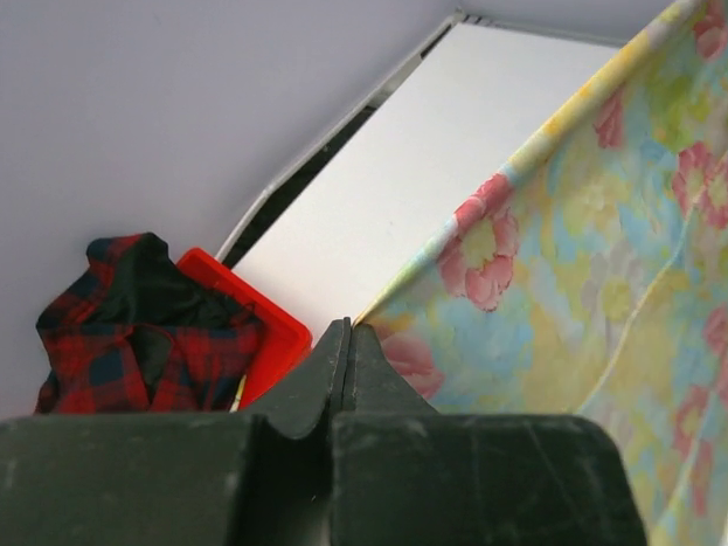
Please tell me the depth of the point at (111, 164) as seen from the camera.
approx. 23.6 inches
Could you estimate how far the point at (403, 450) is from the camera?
approx. 1.2 inches
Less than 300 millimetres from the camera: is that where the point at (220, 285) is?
nope
